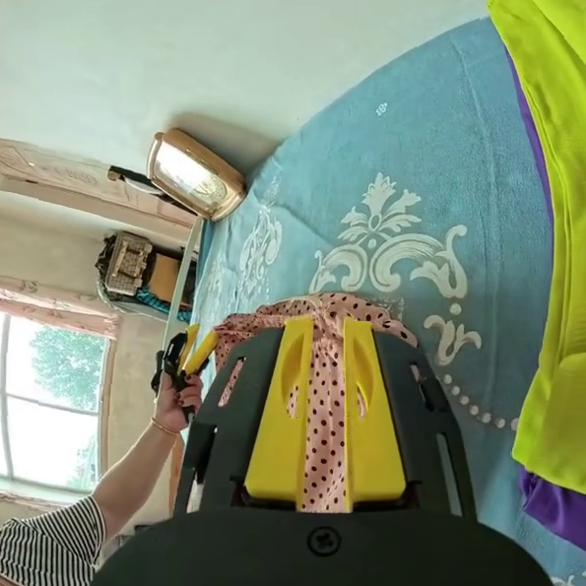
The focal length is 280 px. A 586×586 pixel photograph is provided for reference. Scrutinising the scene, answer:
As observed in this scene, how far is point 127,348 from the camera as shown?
3.459m

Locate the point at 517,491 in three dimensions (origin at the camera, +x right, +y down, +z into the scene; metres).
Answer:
(0.186, 0.163, 0.140)

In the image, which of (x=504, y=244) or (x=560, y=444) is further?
(x=504, y=244)

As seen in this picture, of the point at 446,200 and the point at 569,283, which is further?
the point at 446,200

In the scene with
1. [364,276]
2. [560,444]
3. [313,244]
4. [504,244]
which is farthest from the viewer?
[313,244]

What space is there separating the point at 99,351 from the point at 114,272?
5.306 ft

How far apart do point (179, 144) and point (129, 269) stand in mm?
2179

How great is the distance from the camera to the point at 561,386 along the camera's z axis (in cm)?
8.0

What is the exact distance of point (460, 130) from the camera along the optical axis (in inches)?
11.64

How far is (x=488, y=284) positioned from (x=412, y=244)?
120 mm

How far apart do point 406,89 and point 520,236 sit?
0.375 m

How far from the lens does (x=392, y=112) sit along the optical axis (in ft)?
1.398

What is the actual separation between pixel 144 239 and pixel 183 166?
2.027m

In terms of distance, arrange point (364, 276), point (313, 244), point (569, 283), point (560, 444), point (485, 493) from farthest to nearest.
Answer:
1. point (313, 244)
2. point (364, 276)
3. point (485, 493)
4. point (569, 283)
5. point (560, 444)

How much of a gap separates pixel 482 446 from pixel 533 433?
11.8cm

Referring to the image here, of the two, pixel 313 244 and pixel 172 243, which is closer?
pixel 313 244

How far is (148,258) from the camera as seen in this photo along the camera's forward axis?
2.873 m

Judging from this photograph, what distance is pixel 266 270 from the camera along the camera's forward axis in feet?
2.370

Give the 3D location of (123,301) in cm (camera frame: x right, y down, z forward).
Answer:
(-196.1, 5.2, 289.2)

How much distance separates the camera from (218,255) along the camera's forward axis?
1240 mm

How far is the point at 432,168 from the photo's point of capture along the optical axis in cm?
32.6

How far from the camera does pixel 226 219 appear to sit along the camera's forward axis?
4.203 feet

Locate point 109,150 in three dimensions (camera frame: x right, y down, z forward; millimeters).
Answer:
(-936, -740, 1150)
